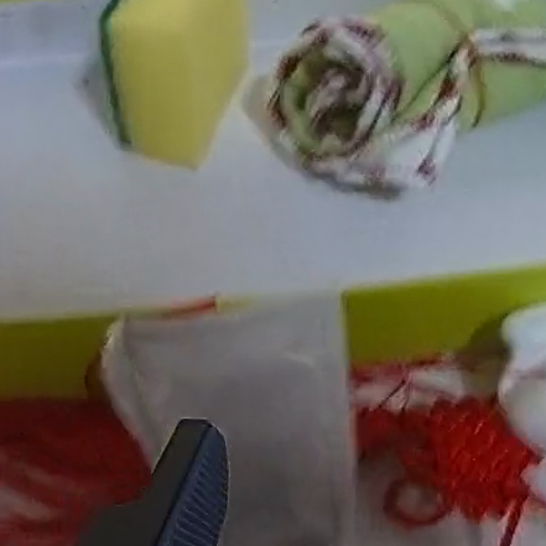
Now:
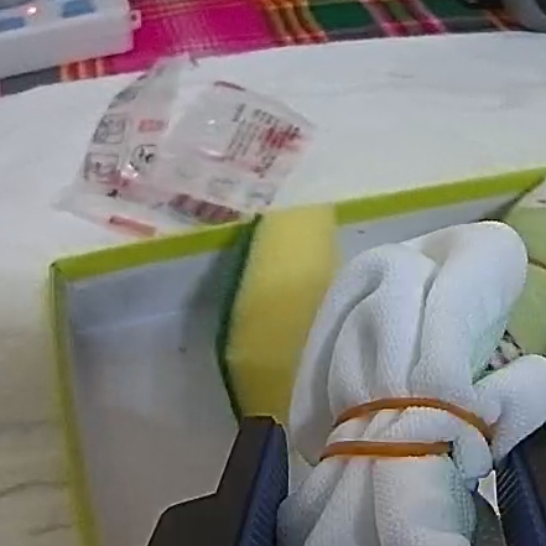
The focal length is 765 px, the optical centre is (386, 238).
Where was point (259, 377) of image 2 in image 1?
[133, 51]
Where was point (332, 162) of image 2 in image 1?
out of view
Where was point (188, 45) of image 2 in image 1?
out of view
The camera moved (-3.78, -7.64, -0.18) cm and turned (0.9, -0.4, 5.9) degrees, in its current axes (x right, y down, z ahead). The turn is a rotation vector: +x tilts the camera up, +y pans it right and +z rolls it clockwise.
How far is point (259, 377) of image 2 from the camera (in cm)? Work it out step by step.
Same point in image 1: (133, 51)
Lens distortion: too large to triangulate
Depth ≈ 19.7 cm
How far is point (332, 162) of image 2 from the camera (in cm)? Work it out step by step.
Same point in image 1: out of view, so can't triangulate
Depth ≈ 33.1 cm
